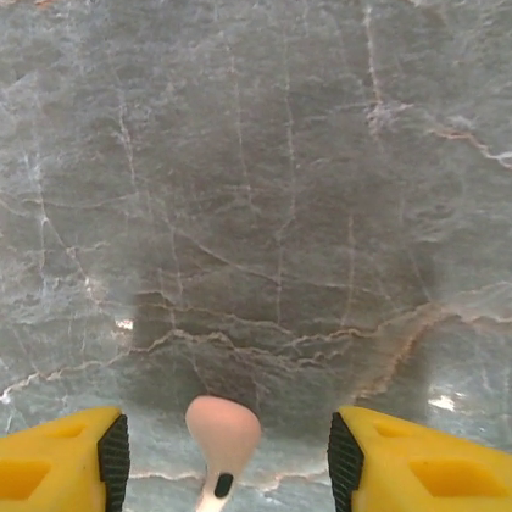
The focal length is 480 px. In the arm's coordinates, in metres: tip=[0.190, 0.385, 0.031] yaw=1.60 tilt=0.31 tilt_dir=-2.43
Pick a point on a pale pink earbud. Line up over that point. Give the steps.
Pale pink earbud: pixel (222, 433)
Going straight down, the gripper lands at: (239, 395)
Error right in the picture ≈ -0.003 m
Error up in the picture ≈ -0.007 m
Picture right, in the arm's axes = (cos(yaw), sin(yaw)) = (cos(1.60), sin(1.60)) = (-0.029, 1.000)
Picture up, in the arm's axes = (-sin(yaw), cos(yaw)) = (-1.000, -0.029)
Move = error right · picture right + error up · picture up = -0.003 · (-0.029, 1.000) + (-0.007) · (-1.000, -0.029) = (0.007, -0.003) m
Goal = tip + move = (0.190, 0.385) + (0.007, -0.003) = (0.197, 0.382) m
Distance to move = √(0.007² + (-0.003)²) = 0.008 m
Lined up already (within 0.02 m)? 0.008 < 0.02, so yes
